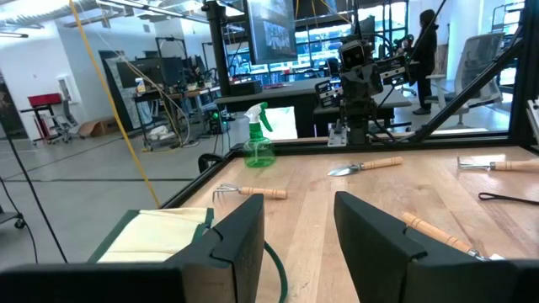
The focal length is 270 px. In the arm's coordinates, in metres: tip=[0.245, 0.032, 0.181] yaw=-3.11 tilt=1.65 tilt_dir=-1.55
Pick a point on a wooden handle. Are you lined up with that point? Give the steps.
Wooden handle: pixel (272, 194)
Where the gripper would land if it went straight down: below the image
Offset right in the image ≈ -0.032 m
Offset up in the image ≈ 0.392 m
Image right, in the arm's axes = (cos(yaw), sin(yaw)) = (cos(-3.11), sin(-3.11)) = (-1.000, -0.032)
Image up, in the arm's axes = (-sin(yaw), cos(yaw)) = (0.032, -1.000)
Move = offset right × image right + offset up × image up = -0.032 × (-1.000, -0.032) + 0.392 × (0.032, -1.000) = (0.045, -0.391) m
Goal = tip + move = (0.245, 0.032) + (0.045, -0.391) = (0.290, -0.359) m
Length of the move = √(0.045² + (-0.391)²) = 0.394 m
Lined up (within 0.02 m)? 0.394 ≥ 0.02, so no
